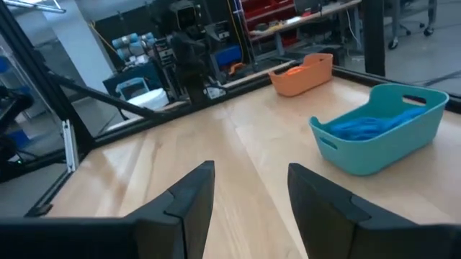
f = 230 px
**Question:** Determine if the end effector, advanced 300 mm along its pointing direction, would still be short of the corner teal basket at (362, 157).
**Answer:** Nope

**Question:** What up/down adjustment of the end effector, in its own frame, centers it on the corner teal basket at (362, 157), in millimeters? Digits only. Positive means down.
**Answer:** 68

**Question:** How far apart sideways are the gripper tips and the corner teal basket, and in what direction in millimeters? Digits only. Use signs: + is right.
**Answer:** 140

